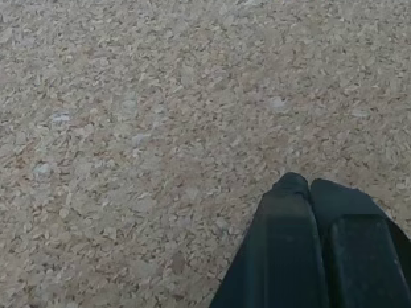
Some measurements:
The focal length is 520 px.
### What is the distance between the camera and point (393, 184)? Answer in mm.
around 108 millimetres

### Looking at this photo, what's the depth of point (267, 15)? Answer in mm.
around 139 millimetres

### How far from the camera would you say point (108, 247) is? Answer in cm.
around 10.6 centimetres

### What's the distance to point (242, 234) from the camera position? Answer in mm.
around 105 millimetres

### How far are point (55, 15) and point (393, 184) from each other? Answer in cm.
around 9.9 centimetres

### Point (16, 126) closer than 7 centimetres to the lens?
no

